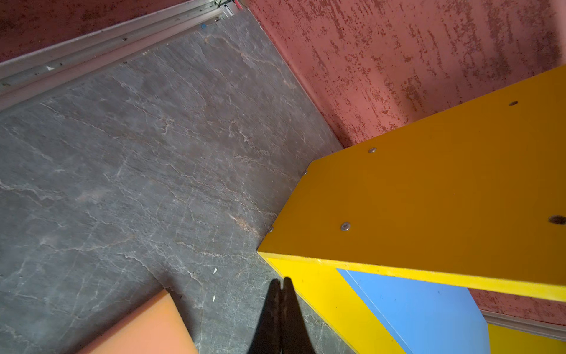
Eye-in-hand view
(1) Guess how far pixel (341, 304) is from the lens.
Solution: It's roughly 0.362 m from the lens.
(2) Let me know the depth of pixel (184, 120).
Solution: Somewhere near 0.267 m.
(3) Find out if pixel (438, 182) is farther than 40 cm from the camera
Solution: Nope.
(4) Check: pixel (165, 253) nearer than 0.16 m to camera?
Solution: Nope.
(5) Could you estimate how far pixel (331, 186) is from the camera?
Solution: Its depth is about 0.284 m.
